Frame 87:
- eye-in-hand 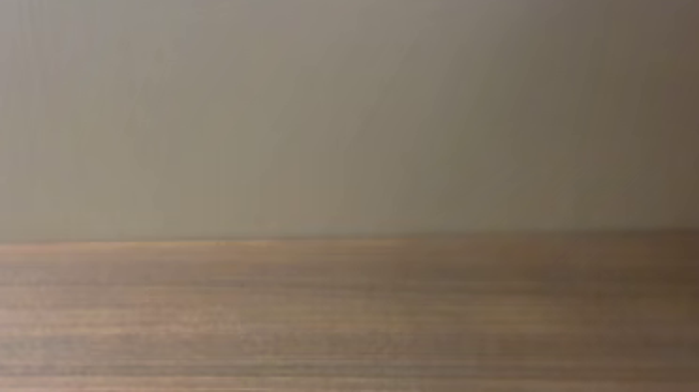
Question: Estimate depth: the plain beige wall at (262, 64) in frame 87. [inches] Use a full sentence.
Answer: Seen from the camera, the plain beige wall at (262, 64) in frame 87 lies at a depth of 22.5 in.

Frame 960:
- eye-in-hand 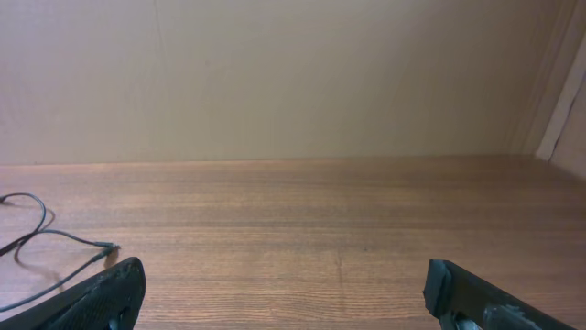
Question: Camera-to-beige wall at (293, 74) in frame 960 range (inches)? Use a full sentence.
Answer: The distance between the camera and the beige wall at (293, 74) in frame 960 comes out to 22.3 in.

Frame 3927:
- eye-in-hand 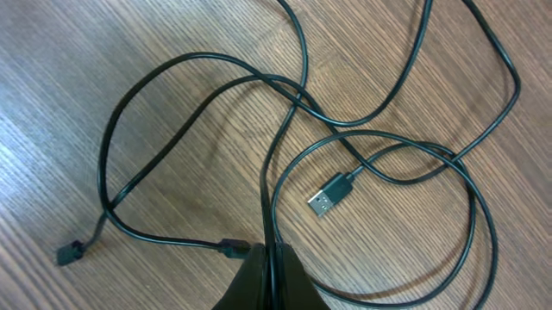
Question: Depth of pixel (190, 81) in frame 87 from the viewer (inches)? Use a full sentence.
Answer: Looking through the camera, pixel (190, 81) in frame 87 is about 22.4 in away.

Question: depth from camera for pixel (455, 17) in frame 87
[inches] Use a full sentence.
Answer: The distance from the camera to pixel (455, 17) in frame 87 is 22.7 in.

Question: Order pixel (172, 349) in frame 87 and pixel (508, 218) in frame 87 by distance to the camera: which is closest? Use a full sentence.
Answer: Of pixel (172, 349) in frame 87 and pixel (508, 218) in frame 87, the one in front from the camera's view is pixel (172, 349) in frame 87.

